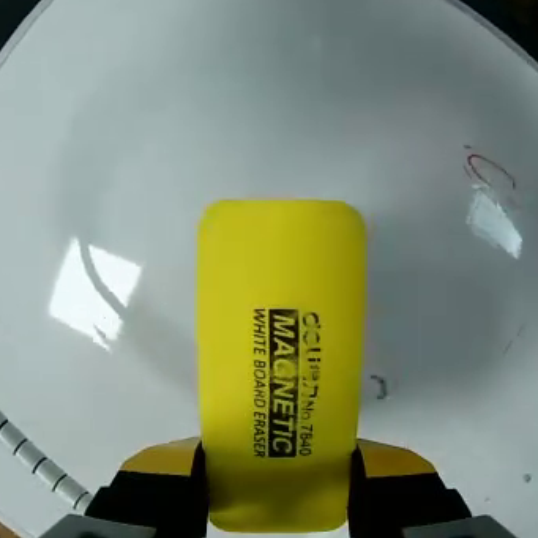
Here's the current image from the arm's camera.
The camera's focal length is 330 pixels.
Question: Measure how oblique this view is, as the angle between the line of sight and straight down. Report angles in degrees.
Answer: 2

